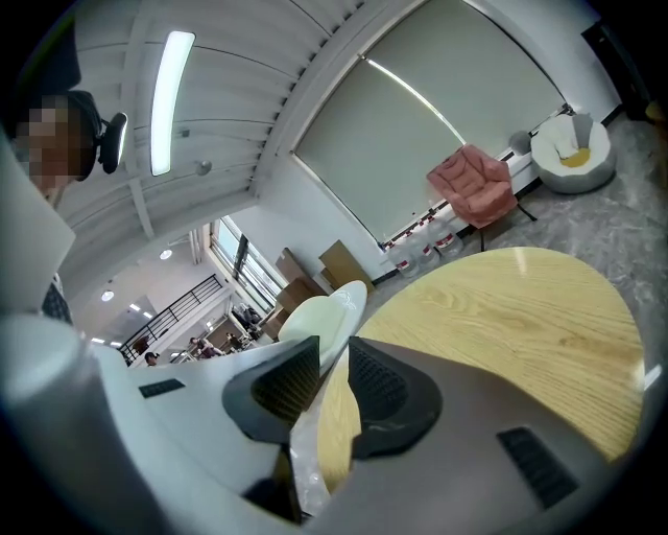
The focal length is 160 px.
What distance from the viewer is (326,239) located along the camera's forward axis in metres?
2.532

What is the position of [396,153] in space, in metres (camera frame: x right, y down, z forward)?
(0.728, -1.289, 1.583)

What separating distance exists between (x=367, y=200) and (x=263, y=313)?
5.518 meters

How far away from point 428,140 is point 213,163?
2.647m

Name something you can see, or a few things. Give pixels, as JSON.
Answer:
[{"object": "pink armchair", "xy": [476, 183]}, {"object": "plate", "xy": [323, 308]}]

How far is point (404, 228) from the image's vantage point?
6.486 ft

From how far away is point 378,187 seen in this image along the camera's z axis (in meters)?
1.907

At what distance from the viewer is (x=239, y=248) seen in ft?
14.773

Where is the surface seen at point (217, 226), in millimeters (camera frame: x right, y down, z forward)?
(-4085, -1264, 4746)

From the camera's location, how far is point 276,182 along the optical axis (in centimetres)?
240.1

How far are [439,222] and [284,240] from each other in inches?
101.68

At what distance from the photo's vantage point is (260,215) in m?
2.968

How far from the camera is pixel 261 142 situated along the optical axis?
6.362 ft

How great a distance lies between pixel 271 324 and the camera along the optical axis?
2877 millimetres

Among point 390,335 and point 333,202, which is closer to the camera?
point 390,335

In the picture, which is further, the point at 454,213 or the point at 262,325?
the point at 262,325

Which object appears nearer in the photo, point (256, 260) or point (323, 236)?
point (323, 236)

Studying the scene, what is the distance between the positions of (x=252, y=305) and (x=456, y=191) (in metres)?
6.527
